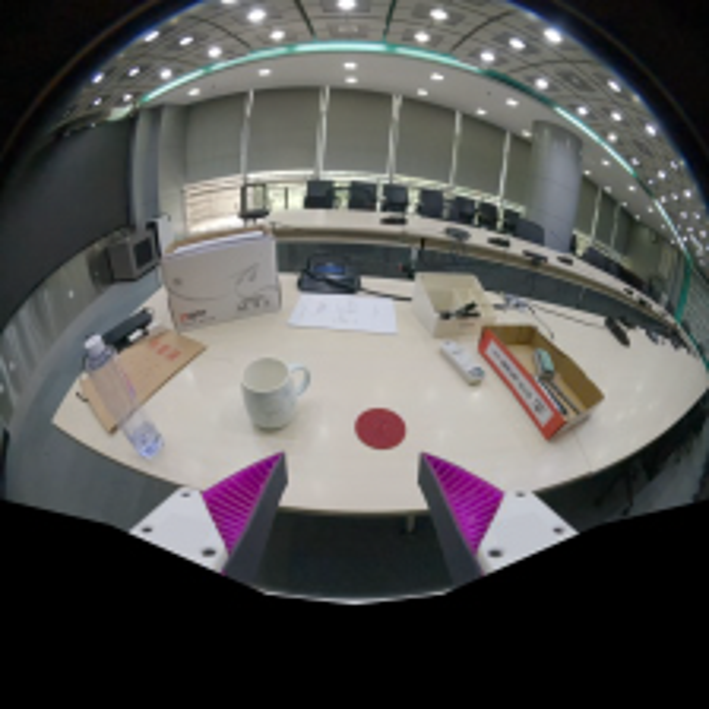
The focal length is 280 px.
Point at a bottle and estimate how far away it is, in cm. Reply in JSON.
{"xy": [137, 428], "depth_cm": 32.0}
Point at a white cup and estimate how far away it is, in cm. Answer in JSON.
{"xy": [270, 394], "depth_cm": 39.6}
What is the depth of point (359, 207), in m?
3.600
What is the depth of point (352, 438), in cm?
45.5
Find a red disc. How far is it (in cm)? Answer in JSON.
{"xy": [381, 428], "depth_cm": 47.3}
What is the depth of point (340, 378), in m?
0.573
